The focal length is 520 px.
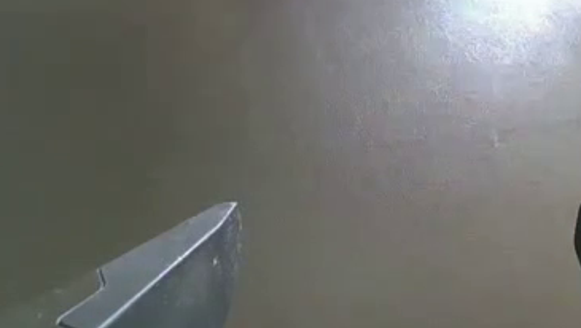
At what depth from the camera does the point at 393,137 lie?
210 millimetres

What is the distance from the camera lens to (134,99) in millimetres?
227

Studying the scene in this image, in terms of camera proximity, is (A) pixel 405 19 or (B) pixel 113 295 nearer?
(B) pixel 113 295

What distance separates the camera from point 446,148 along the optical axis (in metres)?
0.206

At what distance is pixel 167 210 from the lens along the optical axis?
0.640 feet

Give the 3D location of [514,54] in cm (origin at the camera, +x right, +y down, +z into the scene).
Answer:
(10.9, -5.3, 23.7)

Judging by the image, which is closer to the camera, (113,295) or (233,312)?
(113,295)

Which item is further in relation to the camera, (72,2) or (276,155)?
(72,2)

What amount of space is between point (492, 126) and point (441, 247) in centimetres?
6.4

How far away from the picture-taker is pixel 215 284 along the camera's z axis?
0.312ft

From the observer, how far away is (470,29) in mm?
248

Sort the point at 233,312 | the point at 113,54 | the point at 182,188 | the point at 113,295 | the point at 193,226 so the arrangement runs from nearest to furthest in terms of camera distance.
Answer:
the point at 113,295 → the point at 193,226 → the point at 233,312 → the point at 182,188 → the point at 113,54

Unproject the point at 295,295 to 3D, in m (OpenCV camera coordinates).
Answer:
(0.002, 0.043, 0.174)

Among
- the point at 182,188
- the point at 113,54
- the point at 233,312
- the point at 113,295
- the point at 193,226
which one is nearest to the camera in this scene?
the point at 113,295

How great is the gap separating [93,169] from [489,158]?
153 mm

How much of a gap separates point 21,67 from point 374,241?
0.554 feet

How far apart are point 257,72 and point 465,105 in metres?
0.094

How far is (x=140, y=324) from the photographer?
73 mm

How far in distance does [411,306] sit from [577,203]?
3.16 inches

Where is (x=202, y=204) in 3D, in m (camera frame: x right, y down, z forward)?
(-0.031, 0.015, 0.196)

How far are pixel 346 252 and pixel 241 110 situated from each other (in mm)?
77

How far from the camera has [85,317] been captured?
67 millimetres

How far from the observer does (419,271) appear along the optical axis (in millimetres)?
176
